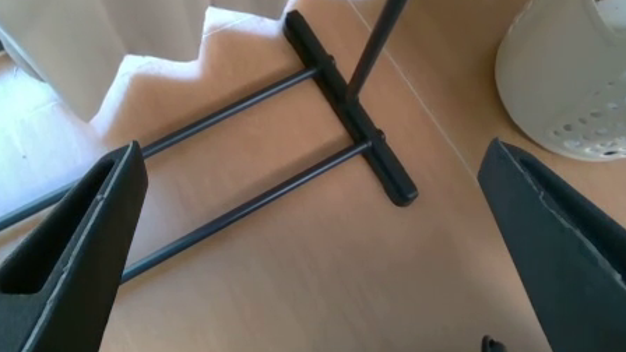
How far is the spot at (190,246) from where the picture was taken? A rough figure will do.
Looks like 699 mm.

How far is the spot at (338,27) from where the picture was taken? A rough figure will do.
Looks like 861 mm.

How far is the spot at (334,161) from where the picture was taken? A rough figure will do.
Looks like 754 mm.

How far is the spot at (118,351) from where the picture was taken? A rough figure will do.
Looks like 640 mm.

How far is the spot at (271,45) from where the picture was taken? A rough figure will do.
Looks like 830 mm.

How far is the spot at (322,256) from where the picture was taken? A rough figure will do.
Looks like 726 mm.

